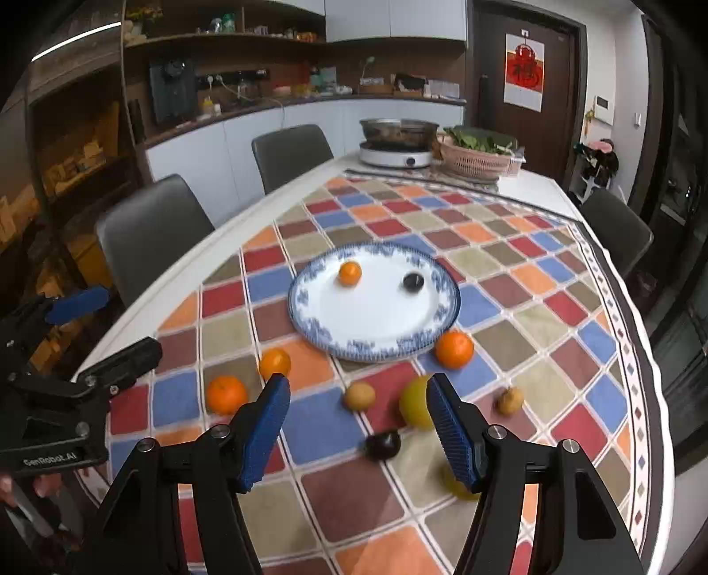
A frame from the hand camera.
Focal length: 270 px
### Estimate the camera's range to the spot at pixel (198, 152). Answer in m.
0.827m.

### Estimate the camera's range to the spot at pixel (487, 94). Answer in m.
1.533m.

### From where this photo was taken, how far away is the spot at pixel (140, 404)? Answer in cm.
23.3cm.

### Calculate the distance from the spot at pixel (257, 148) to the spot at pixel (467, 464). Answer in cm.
98.1cm.

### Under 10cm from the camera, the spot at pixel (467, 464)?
Yes.

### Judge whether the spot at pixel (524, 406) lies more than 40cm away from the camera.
No.

